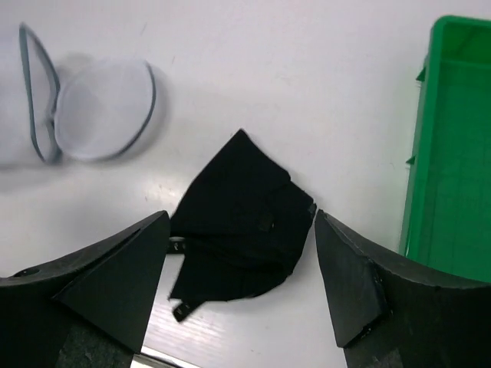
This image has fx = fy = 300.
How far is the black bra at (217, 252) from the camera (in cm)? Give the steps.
True size ≈ 18.6 cm
Endpoints: (174, 299), (289, 175)
Apparent size = √((289 - 174)² + (299 - 175)²) = 169 px
Depth = focal length · true size / apparent size = 300 · 18.6 / 169 = 33.0 cm
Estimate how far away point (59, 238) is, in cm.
39.0
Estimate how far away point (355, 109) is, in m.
0.41
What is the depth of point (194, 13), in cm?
48.8
